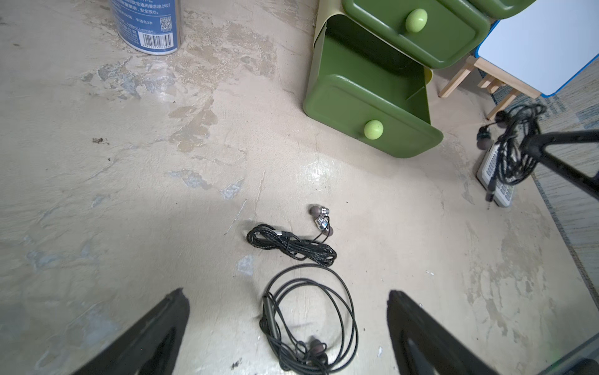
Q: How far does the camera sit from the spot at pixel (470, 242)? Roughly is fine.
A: 34 cm from the camera.
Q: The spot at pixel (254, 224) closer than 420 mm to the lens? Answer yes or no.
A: yes
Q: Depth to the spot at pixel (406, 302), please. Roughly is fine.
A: About 9 cm from the camera.
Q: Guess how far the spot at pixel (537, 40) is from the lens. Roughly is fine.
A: About 38 cm.
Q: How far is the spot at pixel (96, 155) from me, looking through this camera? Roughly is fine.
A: Roughly 18 cm.
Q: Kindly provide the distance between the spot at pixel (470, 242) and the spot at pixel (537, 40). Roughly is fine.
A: 37 cm or so.
